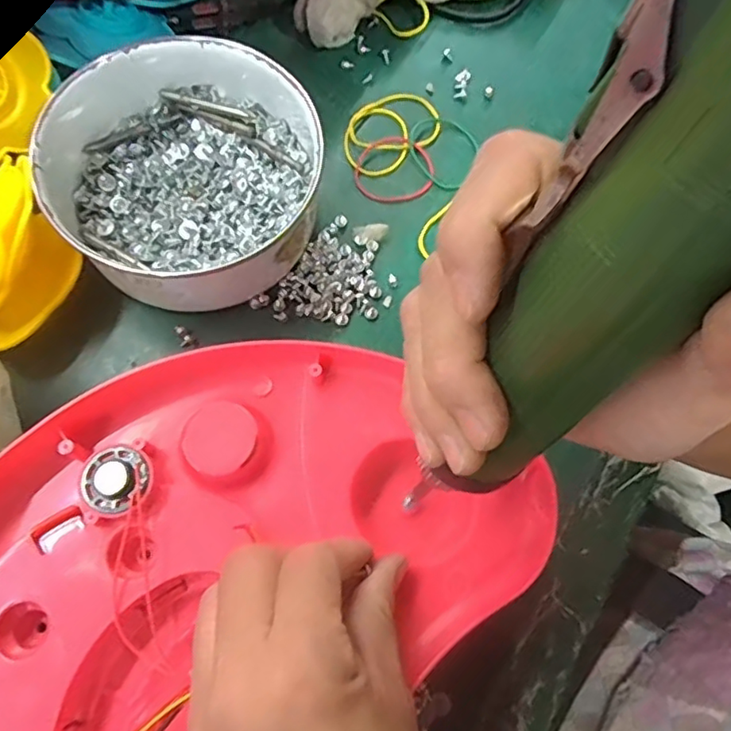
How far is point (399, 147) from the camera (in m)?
0.366
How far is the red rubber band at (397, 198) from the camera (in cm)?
36.2
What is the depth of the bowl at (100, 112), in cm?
31.8
